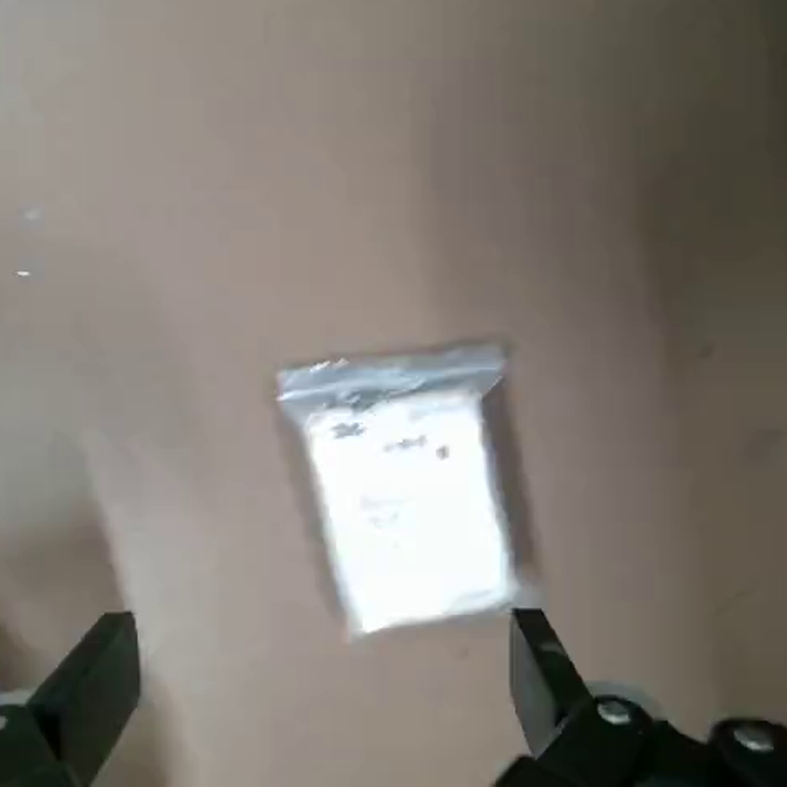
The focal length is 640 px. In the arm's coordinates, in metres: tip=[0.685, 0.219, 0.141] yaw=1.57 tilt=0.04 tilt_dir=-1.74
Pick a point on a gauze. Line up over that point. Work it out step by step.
Gauze: pixel (411, 482)
Where the gripper would land: (357, 485)
Gap right in the image ≈ 0.024 m
Gap up in the image ≈ 0.002 m
Image right, in the arm's axes = (cos(yaw), sin(yaw)) = (cos(1.57), sin(1.57)) = (0.001, 1.000)
Image up, in the arm's axes = (-sin(yaw), cos(yaw)) = (-1.000, 0.001)
Move = gap right × image right + gap up × image up = 0.024 × (0.001, 1.000) + 0.002 × (-1.000, 0.001) = (-0.002, 0.024) m
Goal = tip + move = (0.685, 0.219) + (-0.002, 0.024) = (0.683, 0.243) m
Length of the move = √((-0.002)² + 0.024²) = 0.024 m
Lined up before the move (within 0.02 m)? 0.024 ≥ 0.02, so no
